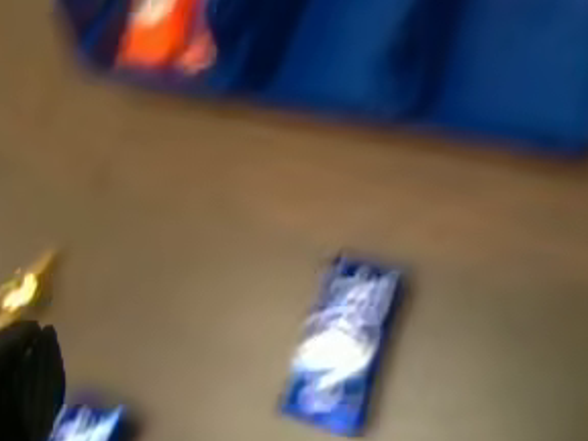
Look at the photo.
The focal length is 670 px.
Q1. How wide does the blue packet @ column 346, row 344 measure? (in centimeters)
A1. My estimate is 4.0 cm.

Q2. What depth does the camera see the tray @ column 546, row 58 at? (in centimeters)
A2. The tray @ column 546, row 58 sits about 37.7 cm away.

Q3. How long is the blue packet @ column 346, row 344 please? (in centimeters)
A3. It measures roughly 7.8 cm.

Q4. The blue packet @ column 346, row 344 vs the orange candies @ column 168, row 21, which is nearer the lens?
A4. The blue packet.

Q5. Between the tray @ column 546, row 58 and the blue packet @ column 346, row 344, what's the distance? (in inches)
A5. Around 7.5 in, point to point.

